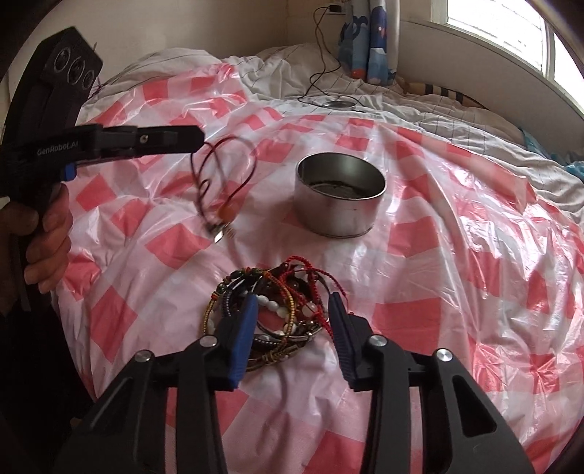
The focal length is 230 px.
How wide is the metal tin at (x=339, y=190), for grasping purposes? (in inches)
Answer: About 3.4 inches, judging by the image.
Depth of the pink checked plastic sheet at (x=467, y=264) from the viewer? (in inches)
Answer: 7.1 inches from the camera.
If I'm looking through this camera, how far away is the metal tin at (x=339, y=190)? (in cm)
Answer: 27.6 centimetres.
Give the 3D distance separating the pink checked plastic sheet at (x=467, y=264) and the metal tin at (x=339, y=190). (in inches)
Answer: Looks like 7.0 inches.
